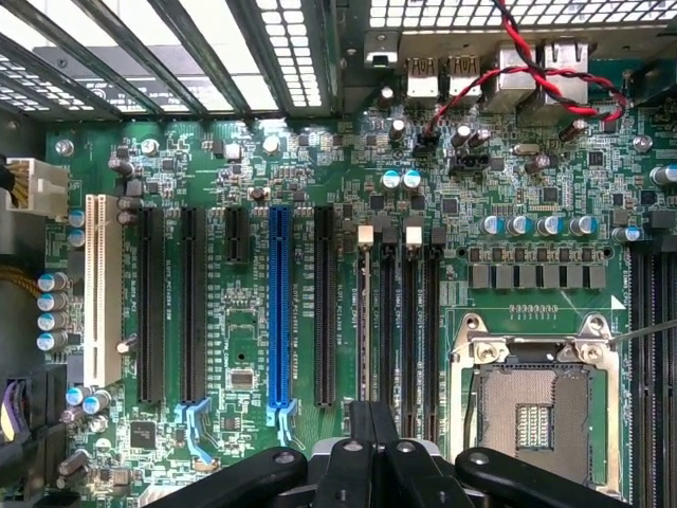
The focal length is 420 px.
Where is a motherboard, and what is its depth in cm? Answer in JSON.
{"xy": [259, 275], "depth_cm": 19.7}
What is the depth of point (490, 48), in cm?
16.9
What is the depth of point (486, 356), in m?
0.188
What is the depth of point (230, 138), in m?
0.198
